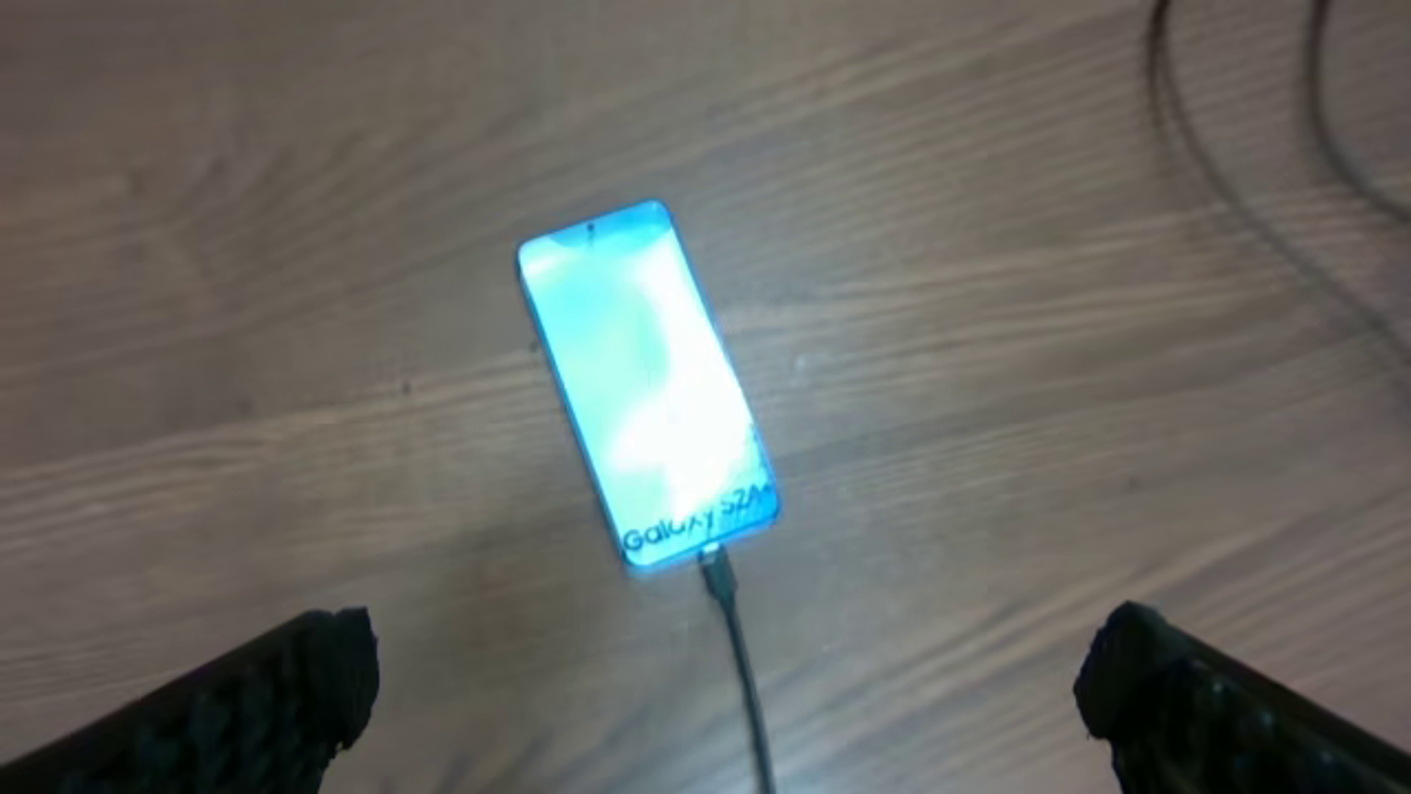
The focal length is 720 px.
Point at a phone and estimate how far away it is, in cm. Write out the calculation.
Position in the image: (649, 387)
Endpoints: (589, 220), (708, 543)
Size in the image = √((708 - 589)² + (543 - 220)²) = 344 px
Physical size ≈ 15.5 cm
Depth = focal length · physical size / size in the image = 720 · 15.5 / 344 = 32.4 cm
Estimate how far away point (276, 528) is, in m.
0.306
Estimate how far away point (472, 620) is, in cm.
31.0
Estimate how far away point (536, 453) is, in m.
0.320
